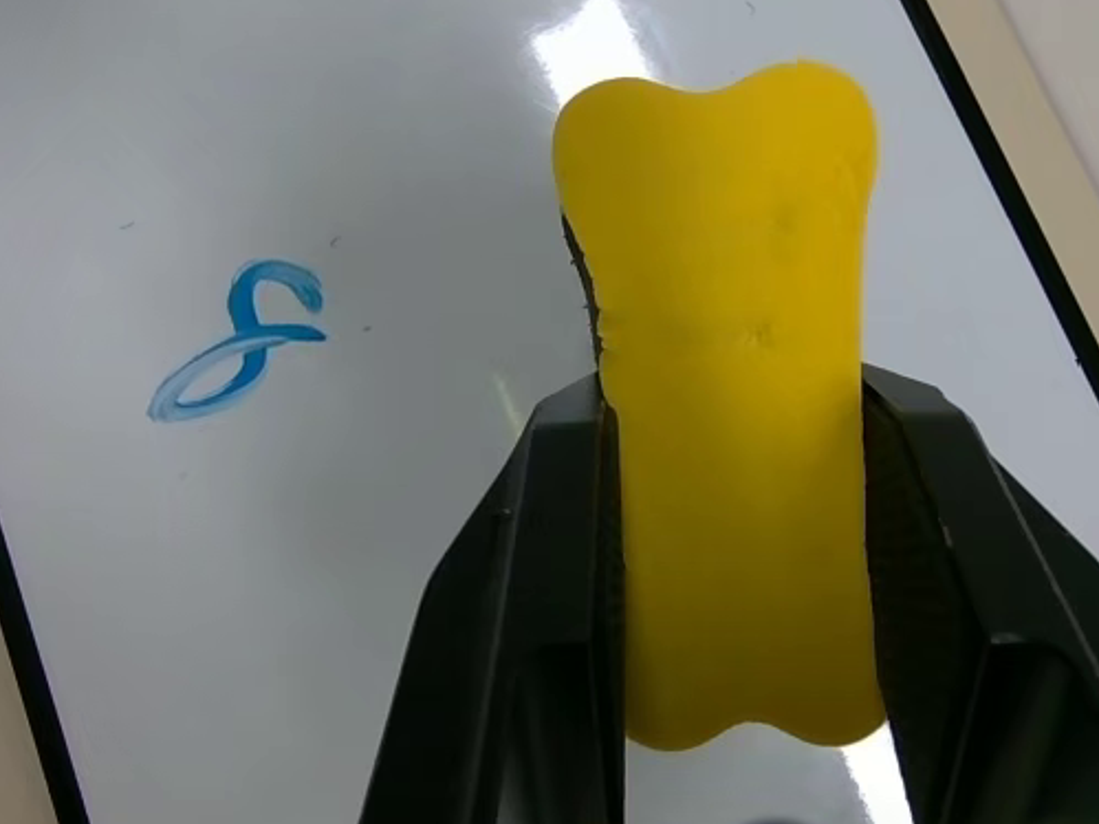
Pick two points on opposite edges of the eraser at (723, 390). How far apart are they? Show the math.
Real size ≈ 6.5 cm
Edges: (712, 92), (736, 724)
Size in pixels = √((736 - 712)² + (724 - 92)²) = 632 px
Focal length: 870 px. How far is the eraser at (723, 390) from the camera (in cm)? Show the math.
Depth = focal length · real size / size in pixels = 870 · 6.5 / 632 = 8.9 cm
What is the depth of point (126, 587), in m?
0.136
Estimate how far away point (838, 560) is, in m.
0.086
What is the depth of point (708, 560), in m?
0.085
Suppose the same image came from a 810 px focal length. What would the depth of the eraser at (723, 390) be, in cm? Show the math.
Depth = focal length · real size / size in pixels = 810 · 6.5 / 632 = 8.3 cm
